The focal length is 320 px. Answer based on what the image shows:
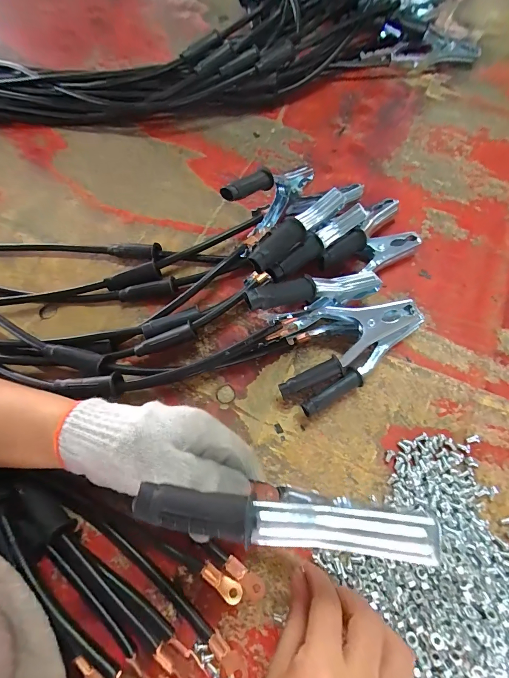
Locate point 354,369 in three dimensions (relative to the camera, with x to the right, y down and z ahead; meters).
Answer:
(0.094, 0.029, 0.304)

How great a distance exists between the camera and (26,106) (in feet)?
1.67

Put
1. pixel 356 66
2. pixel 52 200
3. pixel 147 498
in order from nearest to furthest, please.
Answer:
1. pixel 147 498
2. pixel 52 200
3. pixel 356 66

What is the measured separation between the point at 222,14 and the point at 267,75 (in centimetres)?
34.0

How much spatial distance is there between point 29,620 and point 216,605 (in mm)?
128

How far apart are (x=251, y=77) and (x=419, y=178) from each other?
27.6 centimetres

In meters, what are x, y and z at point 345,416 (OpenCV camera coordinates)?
(0.087, 0.074, 0.310)

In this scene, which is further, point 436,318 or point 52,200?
point 52,200

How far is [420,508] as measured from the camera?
26.6 centimetres

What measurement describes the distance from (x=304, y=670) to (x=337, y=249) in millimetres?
319

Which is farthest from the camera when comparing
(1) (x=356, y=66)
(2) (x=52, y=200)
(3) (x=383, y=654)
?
(1) (x=356, y=66)

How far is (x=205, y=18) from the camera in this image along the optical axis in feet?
2.14

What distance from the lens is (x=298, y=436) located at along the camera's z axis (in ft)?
1.00

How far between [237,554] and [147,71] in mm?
623

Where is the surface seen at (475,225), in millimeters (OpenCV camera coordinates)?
(267, -137, 390)

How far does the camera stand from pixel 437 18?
568 millimetres

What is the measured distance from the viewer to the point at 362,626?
0.641 ft

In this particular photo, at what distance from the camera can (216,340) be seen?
1.142 feet

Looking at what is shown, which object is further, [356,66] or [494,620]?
[356,66]

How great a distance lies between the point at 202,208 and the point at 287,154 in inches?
6.01

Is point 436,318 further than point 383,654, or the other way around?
point 436,318

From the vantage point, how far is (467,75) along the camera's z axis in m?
0.51

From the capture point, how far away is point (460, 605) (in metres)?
0.23
